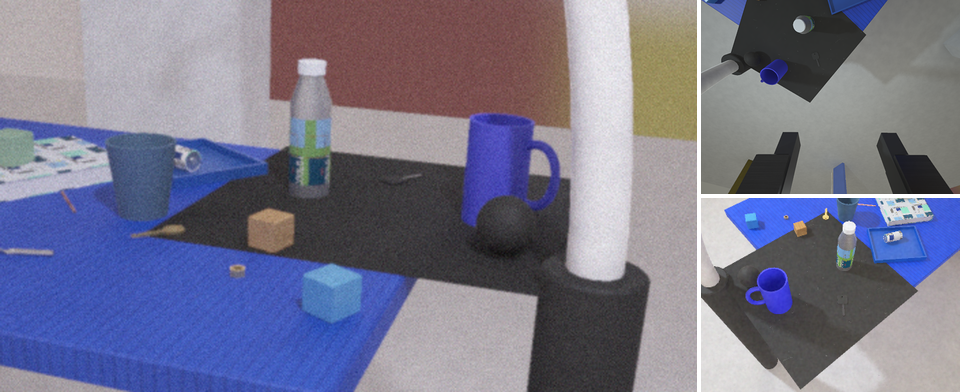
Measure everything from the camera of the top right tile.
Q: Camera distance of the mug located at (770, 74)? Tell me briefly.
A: About 1.6 ft.
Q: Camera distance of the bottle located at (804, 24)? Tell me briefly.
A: About 1.0 ft.
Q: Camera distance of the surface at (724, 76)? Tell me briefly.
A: About 1.4 ft.
